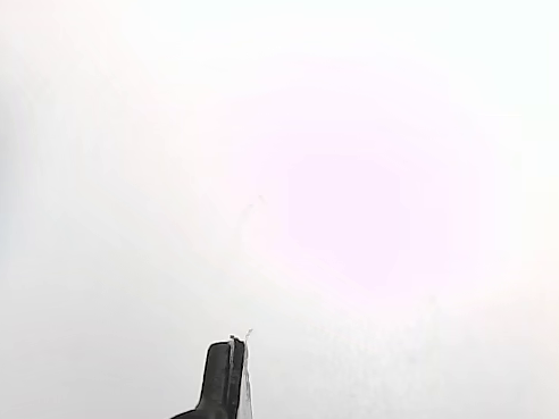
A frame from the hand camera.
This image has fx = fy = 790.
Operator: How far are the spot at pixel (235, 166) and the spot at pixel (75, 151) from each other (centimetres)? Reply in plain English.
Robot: Measured point to point, the spot at pixel (235, 166) and the spot at pixel (75, 151) are 6.0 cm apart.
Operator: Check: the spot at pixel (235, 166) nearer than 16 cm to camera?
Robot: No
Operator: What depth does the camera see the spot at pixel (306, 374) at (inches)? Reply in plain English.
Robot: The distance between the lens and the spot at pixel (306, 374) is 10.0 in.
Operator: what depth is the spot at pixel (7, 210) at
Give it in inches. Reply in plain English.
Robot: The distance from the camera to the spot at pixel (7, 210) is 10.5 in.
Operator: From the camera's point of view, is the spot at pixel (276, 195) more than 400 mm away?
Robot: No
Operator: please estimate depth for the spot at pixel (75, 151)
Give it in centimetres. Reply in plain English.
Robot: From the lens, the spot at pixel (75, 151) is about 28.0 cm away.
